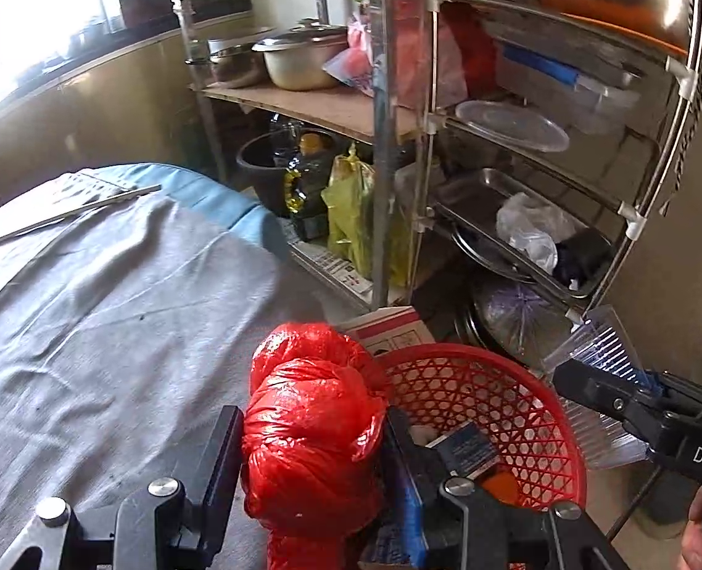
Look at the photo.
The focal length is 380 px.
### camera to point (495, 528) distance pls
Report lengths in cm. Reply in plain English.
That's 6.1 cm.

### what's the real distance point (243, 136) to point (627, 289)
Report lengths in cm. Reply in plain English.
About 115.0 cm apart.

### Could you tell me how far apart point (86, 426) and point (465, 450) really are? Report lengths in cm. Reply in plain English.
Straight line: 33.7 cm.

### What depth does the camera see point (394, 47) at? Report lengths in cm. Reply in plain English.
The depth is 43.4 cm.

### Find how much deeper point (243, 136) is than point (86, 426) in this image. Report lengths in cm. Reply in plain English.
Point (243, 136) is 88.2 cm farther back.

